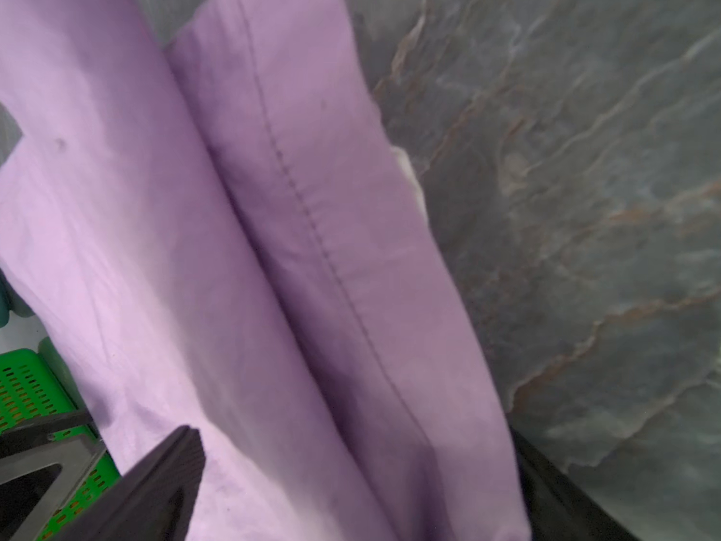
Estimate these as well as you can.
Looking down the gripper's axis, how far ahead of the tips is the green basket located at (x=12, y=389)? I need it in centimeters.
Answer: 19.3 centimeters.
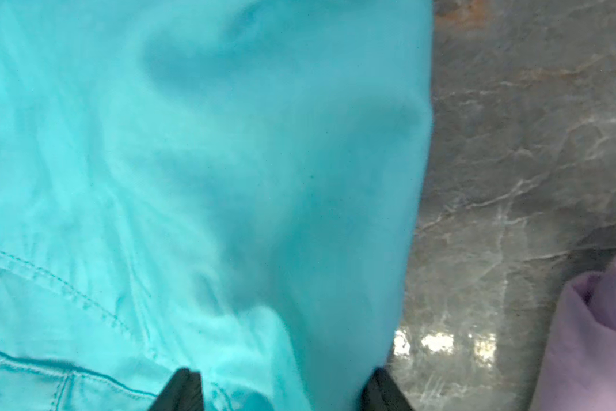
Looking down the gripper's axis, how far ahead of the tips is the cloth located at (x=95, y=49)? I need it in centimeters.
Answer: 6.3 centimeters.
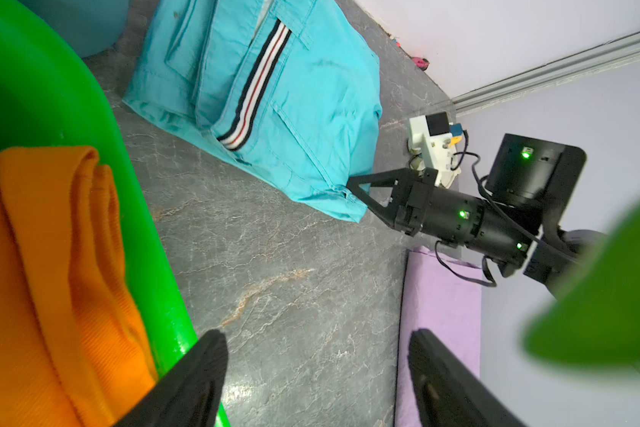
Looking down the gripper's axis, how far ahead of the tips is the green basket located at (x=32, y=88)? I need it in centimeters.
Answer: 5.7 centimeters.
